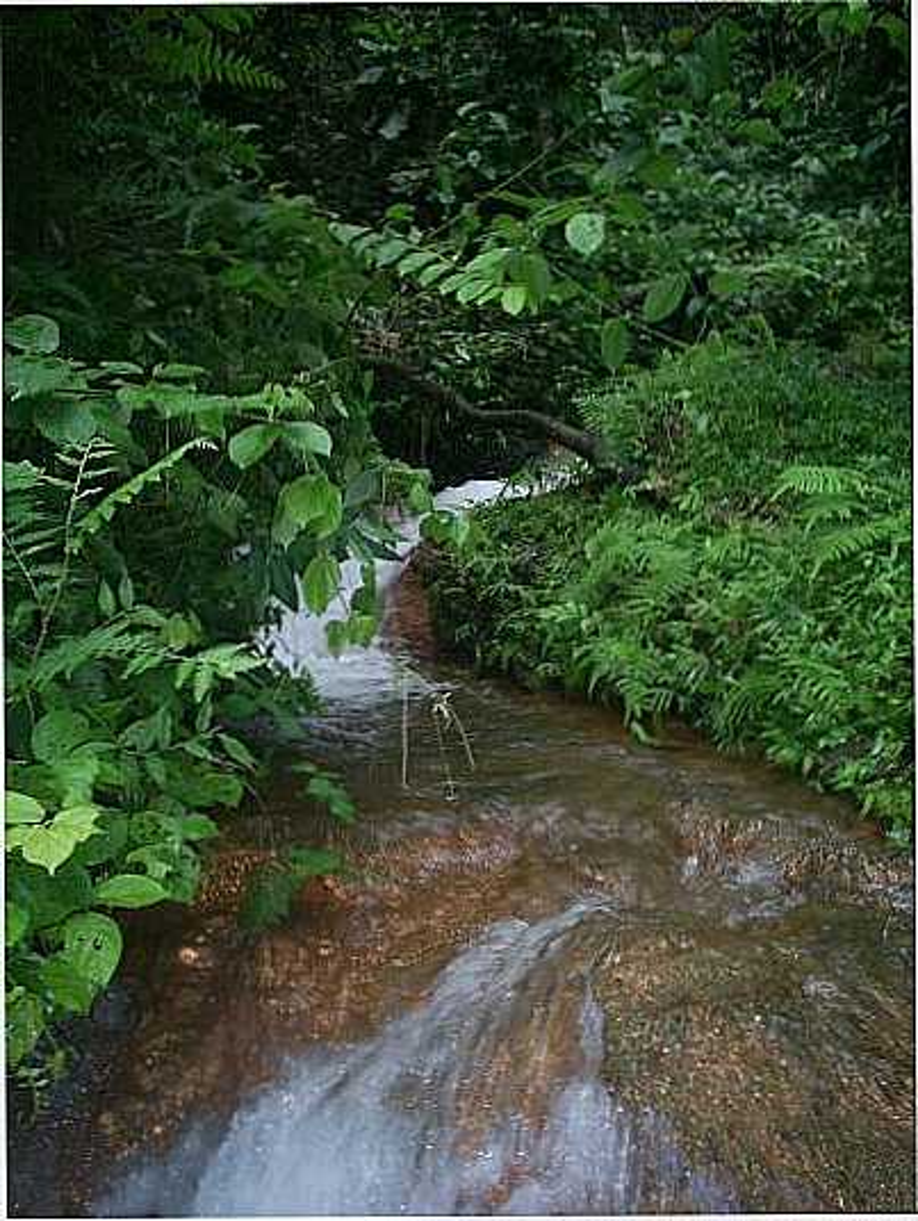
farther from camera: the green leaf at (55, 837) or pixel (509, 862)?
pixel (509, 862)
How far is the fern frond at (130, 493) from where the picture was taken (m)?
3.30
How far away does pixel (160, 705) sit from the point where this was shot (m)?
3.59
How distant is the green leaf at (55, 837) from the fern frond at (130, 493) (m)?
0.61
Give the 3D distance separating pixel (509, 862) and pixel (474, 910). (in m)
0.25
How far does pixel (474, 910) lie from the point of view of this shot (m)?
4.34
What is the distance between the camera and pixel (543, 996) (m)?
4.00
